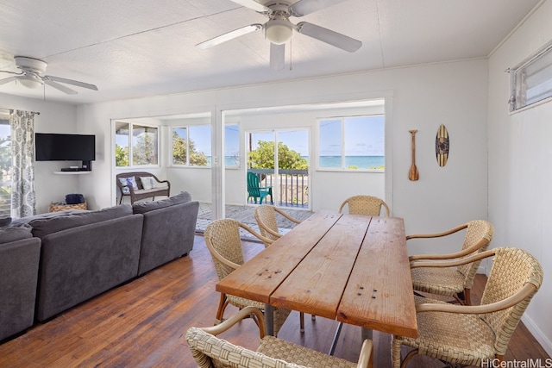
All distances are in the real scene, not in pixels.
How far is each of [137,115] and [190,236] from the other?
2.75 metres

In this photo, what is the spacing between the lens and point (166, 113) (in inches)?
193

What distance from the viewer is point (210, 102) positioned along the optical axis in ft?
14.9

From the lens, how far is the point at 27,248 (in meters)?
1.99

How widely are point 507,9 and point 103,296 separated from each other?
162 inches

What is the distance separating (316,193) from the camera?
6512 millimetres

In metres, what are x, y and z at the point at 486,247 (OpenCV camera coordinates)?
(1.32, 0.40, 1.76)

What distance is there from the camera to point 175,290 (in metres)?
2.79

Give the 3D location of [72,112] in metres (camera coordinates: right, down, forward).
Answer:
(-4.15, -1.46, 5.73)

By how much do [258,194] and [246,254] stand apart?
10.3 ft

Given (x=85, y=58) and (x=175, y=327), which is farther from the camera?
(x=85, y=58)

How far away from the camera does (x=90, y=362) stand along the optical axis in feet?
5.81

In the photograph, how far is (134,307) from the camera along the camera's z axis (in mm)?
2453

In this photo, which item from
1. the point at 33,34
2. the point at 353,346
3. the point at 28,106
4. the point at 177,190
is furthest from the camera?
the point at 177,190

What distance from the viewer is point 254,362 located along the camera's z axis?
2.12 ft

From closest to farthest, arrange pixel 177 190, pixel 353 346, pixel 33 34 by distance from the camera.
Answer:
pixel 353 346
pixel 33 34
pixel 177 190

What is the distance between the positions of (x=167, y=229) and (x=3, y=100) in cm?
413

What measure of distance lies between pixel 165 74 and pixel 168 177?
189 inches

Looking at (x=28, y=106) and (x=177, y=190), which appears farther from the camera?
(x=177, y=190)

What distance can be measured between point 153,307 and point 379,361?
186 cm

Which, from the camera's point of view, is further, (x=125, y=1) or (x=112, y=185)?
(x=112, y=185)

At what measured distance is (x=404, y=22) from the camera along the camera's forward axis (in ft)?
7.52

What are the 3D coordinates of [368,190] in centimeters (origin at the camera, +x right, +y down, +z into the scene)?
(202, 15, 612)
